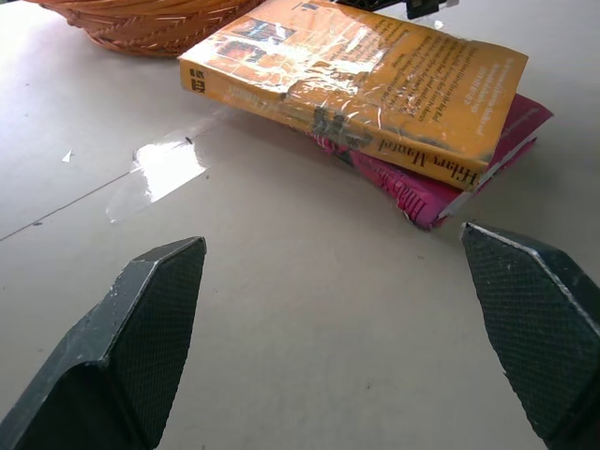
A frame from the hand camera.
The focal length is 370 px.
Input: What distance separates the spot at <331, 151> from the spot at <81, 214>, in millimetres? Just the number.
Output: 165
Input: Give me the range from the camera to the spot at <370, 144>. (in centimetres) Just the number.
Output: 21.6
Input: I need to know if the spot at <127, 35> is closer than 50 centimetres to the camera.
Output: yes
